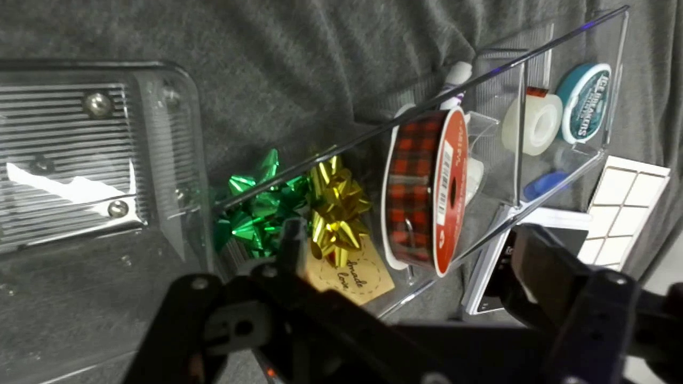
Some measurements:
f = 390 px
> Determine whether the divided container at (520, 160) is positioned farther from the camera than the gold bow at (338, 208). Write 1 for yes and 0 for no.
1
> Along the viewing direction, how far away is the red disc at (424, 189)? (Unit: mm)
About 185 mm
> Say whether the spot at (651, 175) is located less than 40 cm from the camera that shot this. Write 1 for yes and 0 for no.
0
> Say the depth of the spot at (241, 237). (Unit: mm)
About 202 mm
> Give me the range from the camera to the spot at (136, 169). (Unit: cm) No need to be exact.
About 19 cm
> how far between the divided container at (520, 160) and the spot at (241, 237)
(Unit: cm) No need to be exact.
About 27 cm
